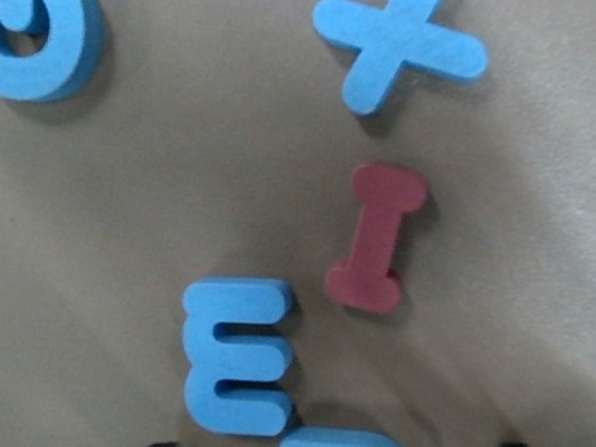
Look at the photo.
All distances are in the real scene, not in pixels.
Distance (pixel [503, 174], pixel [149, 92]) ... 8.3cm.
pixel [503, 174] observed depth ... 12.9cm.
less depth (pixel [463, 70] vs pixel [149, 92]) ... Pixel [463, 70].
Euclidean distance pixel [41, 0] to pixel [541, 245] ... 12.4cm.
